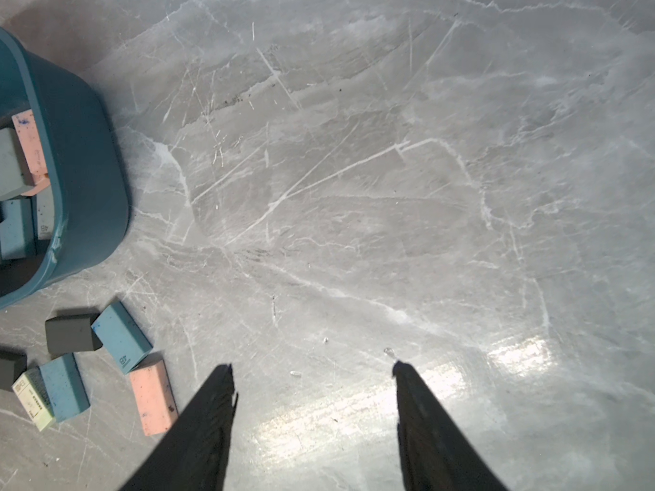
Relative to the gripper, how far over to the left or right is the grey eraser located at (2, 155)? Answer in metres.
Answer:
0.227m left
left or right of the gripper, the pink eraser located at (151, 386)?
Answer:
left
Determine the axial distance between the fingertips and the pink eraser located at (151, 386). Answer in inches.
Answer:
about 3.5in
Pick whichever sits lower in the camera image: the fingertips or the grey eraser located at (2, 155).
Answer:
the fingertips
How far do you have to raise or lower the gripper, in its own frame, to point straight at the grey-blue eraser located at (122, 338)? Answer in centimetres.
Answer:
10.4cm down
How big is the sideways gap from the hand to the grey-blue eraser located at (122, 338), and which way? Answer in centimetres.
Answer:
14.4cm left
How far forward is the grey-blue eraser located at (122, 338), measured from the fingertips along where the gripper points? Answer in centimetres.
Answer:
about 10.6cm
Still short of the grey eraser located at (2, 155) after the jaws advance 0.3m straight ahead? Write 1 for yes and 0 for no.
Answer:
0
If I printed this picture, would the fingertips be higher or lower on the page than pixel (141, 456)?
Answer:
higher
